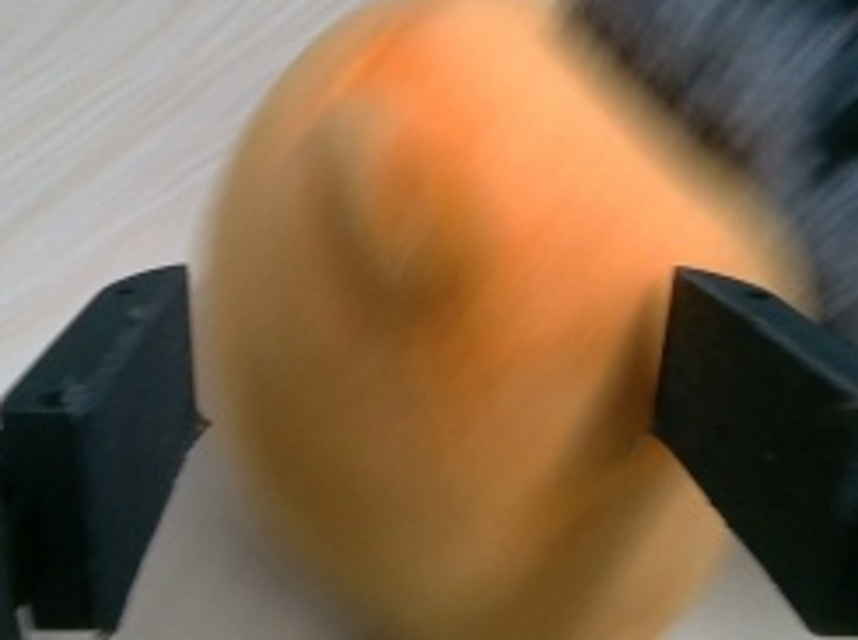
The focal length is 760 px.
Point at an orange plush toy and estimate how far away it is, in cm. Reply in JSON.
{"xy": [471, 197], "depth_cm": 10.9}
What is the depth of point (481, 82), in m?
0.118
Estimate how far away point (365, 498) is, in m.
0.117
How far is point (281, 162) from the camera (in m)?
0.102
